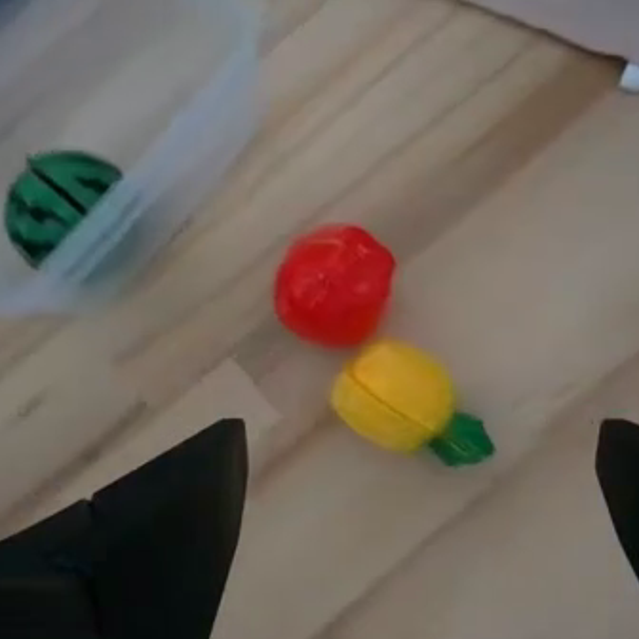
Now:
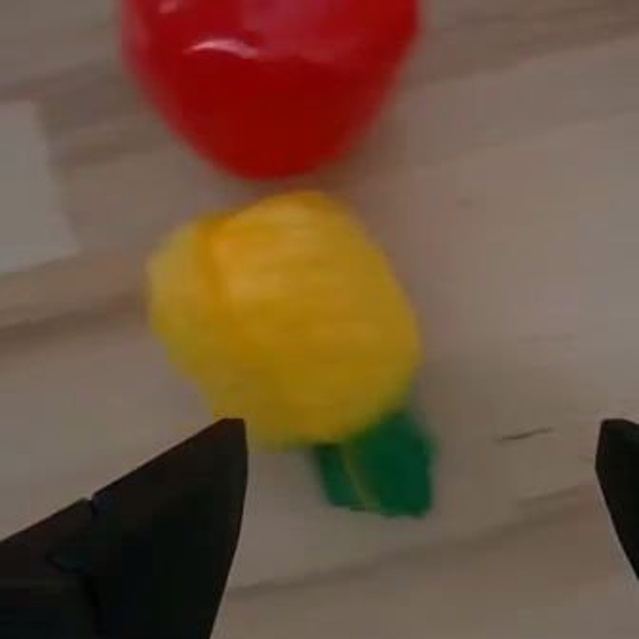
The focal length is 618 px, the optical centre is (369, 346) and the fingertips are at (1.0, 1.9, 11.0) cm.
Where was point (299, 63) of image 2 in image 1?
[353, 296]
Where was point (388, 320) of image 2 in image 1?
[438, 376]
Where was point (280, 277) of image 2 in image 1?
[389, 375]
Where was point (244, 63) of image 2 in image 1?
[332, 304]
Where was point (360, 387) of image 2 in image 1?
[438, 404]
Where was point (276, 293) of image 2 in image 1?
[390, 382]
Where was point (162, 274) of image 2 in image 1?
[339, 396]
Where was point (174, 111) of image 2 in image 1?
[309, 333]
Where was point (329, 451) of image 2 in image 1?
[437, 440]
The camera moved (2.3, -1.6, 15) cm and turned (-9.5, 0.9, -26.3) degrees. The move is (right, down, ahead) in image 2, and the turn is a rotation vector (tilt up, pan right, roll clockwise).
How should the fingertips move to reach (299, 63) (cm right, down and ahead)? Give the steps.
Match in image 1: (353, 296)
Lens distortion: small
Without the rotation = (353, 296) rotated by (9.5, -0.9, 26.3) degrees = (391, 190)
Disparity in y = 190 - 63 = 127 px
Pixels from centre = 190 - 346 = -156 px
Depth = (focal length * move down - pixels from centre * move ahead) / disparity = (618 * (-1.6) - (-156) * 15) / 127 = (-988.8 - (-2340)) / 127 = 1351.2 / 127 = 10.6 cm
Right of the camera = (x - centre x) * depth / focal length = (299 - 369) * 10.6 / 618 = -1.2 cm
Down from the camera = (y - centre y) * depth / focal length = (63 - 346) * 10.6 / 618 = -4.9 cm
From the fingertips = (right, down, depth) - fingertips = (-1.2, -4.9, 10.6) - (1.0, 1.9, 11.0) = (-2.2, -6.8, -0.4) cm
Between the fingers? no
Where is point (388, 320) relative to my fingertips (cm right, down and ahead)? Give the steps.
Match in image 1: (438, 376)
Lens distortion: small
Without the rotation = (438, 376) rotated by (9.5, -0.9, 26.3) degrees = (431, 302)
Disparity in x = 431 - 388 = 43 px
Pixels from centre = 431 - 369 = 62 px
Depth = (focal length * move right - pixels from centre * move ahead) / disparity = (618 * 2.3 - 62 * 15) / 43 = (1421.4 - 930) / 43 = 491.4 / 43 = 11.4 cm
Right of the camera = (x - centre x) * depth / focal length = (388 - 369) * 11.4 / 618 = 0.4 cm
Down from the camera = (y - centre y) * depth / focal length = (320 - 346) * 11.4 / 618 = -0.5 cm
From the fingertips = (right, down, depth) - fingertips = (0.4, -0.5, 11.4) - (1.0, 1.9, 11.0) = (-0.6, -2.4, 0.4) cm
Between the fingers? no
